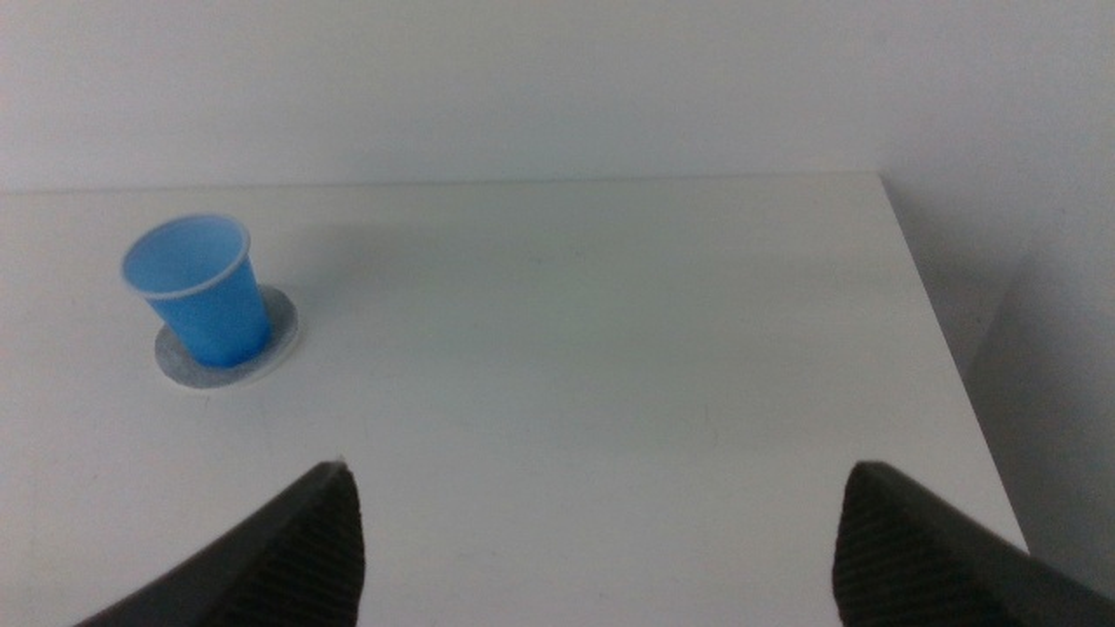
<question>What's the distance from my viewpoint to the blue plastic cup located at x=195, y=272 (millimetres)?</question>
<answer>~475 millimetres.</answer>
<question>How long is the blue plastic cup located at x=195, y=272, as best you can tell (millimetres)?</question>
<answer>~92 millimetres.</answer>
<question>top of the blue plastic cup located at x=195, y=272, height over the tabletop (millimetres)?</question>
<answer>~82 millimetres.</answer>
